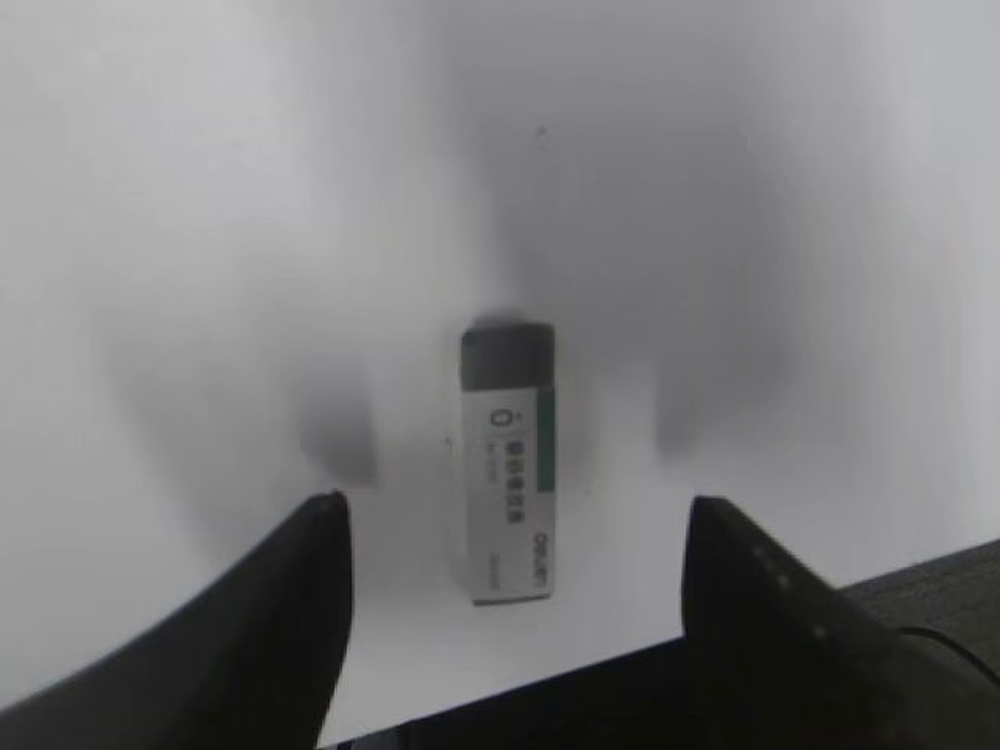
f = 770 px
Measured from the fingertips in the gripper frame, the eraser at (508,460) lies 1 millimetre left, 11 millimetres up and 16 millimetres forward.
